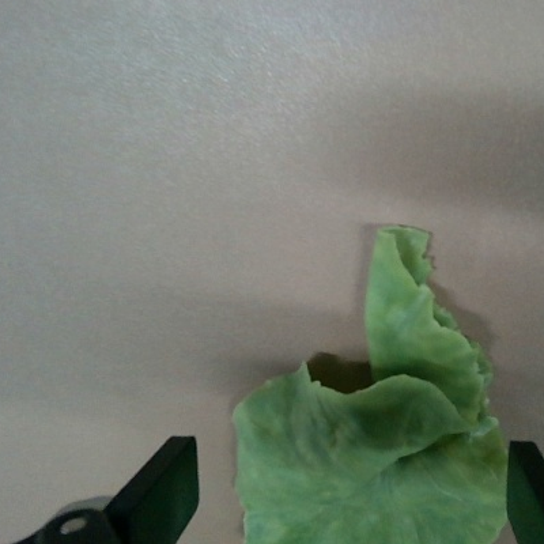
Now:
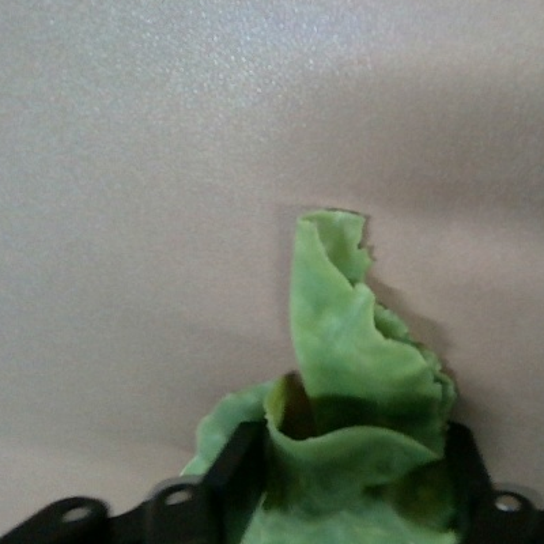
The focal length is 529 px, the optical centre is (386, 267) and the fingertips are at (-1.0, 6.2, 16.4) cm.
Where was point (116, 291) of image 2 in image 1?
[207, 287]
